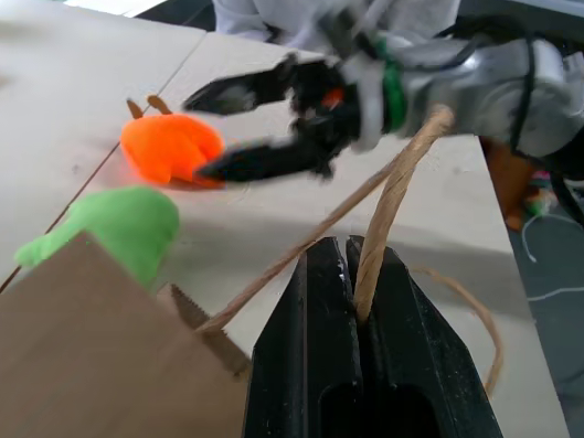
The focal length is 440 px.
the depth at point x=518, y=129 (m)? -> 0.287 m
distance from camera to point x=520, y=312 (m)? -> 0.342 m
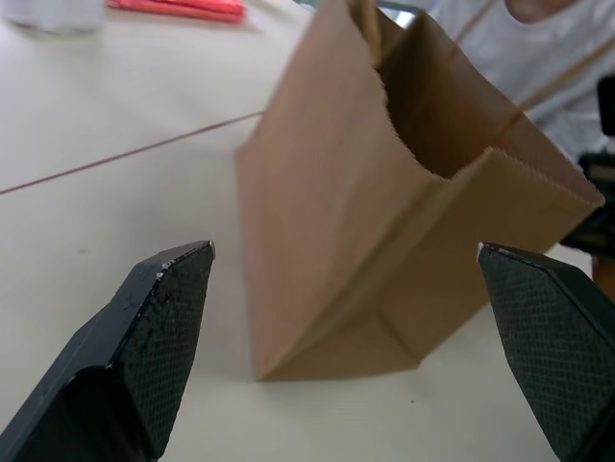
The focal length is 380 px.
the depth at point x=287, y=394 (m)? -> 0.192 m
distance from camera to point x=377, y=237 (m)? -> 0.122 m
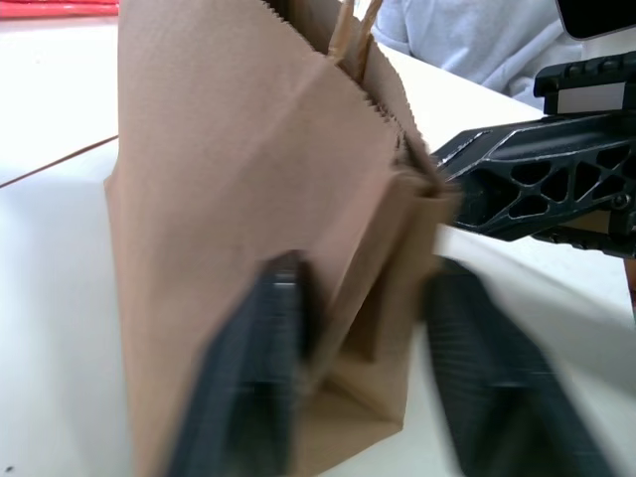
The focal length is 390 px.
the depth at point x=176, y=267 (m)? -> 0.113 m
distance from camera to point x=539, y=18 (m)? -> 0.612 m
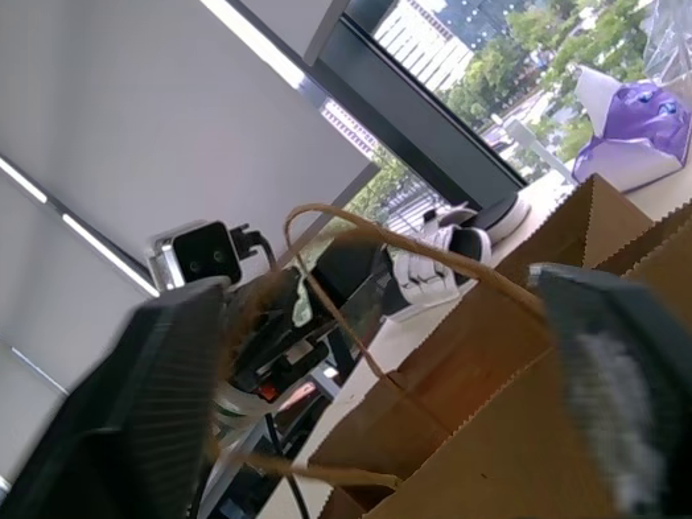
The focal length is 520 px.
the depth at point x=404, y=398 (m)? -> 0.283 m
distance from camera to point x=654, y=307 (m)? -> 0.080 m
